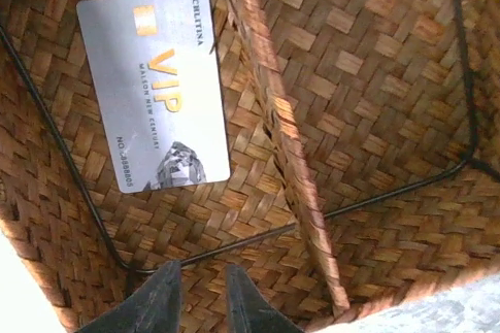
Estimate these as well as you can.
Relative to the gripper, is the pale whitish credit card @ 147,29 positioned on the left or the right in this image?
left
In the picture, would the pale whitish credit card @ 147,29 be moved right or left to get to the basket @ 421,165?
right
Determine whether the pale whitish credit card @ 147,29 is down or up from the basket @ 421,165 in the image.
up
